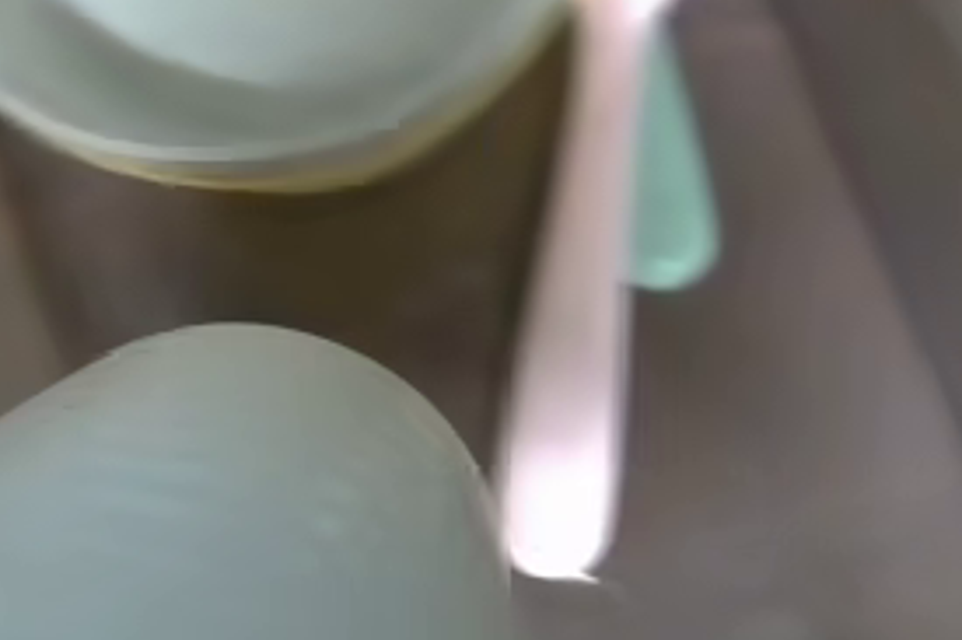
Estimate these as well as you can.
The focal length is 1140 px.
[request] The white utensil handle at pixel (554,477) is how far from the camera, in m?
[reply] around 0.217 m
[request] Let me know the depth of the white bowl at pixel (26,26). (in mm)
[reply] around 174 mm
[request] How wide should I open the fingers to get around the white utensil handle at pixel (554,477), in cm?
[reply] around 2.0 cm
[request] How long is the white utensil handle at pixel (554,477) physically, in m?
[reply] around 0.108 m
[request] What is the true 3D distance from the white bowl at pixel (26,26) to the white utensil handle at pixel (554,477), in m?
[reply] around 0.117 m
